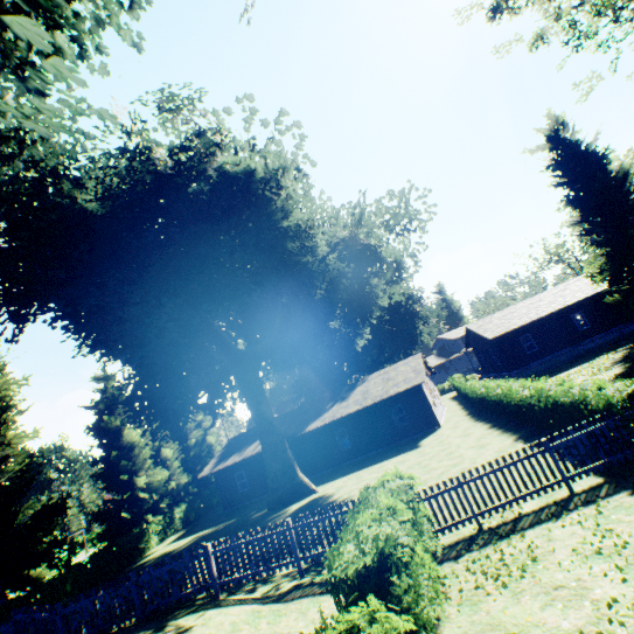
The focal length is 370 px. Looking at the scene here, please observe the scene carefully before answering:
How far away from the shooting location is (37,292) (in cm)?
1616

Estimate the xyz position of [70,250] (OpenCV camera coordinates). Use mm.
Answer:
(-11022, -3032, 17148)

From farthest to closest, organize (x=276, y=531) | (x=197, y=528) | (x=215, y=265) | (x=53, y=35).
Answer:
(x=197, y=528), (x=215, y=265), (x=276, y=531), (x=53, y=35)

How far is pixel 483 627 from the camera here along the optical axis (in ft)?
21.4

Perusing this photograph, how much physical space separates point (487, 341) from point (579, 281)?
11.3 metres

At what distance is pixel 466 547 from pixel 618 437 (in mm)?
4933

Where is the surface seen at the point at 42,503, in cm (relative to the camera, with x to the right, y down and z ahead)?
(-2378, 1615, 3453)

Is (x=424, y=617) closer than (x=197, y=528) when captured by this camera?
Yes

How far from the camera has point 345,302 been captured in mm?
28614

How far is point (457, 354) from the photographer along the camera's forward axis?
254 feet

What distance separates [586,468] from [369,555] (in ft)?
23.9

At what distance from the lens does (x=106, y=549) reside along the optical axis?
28496 mm

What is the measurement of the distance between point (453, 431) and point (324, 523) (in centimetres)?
1628

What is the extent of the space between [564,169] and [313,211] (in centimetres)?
2604

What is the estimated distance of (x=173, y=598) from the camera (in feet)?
37.1

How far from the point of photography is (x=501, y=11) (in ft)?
51.6

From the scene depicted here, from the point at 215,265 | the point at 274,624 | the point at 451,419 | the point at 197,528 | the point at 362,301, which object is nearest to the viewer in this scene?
the point at 274,624

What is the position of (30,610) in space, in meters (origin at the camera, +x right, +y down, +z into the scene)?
(-9.38, 9.61, 13.27)

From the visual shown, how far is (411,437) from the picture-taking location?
2861 cm

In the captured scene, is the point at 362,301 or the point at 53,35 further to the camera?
the point at 362,301

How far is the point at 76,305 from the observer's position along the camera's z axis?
19.0m

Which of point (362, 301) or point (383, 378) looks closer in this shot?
point (362, 301)

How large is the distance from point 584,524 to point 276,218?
1766 cm
